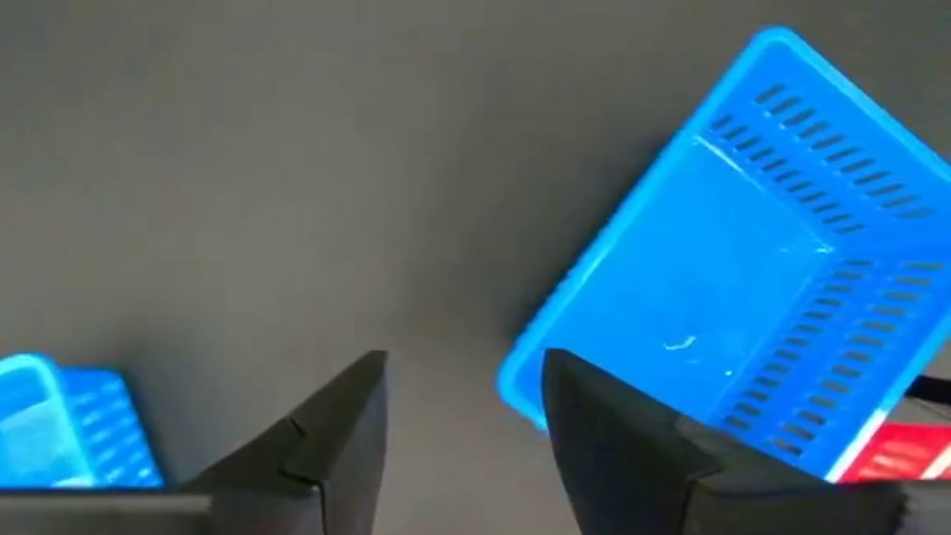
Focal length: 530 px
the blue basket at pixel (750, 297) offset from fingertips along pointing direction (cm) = 12
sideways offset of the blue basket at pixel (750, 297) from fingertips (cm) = 13 to the right
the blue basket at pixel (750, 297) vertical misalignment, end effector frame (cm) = 3 down
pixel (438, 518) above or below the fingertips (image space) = below
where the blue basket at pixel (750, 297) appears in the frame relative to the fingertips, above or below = above
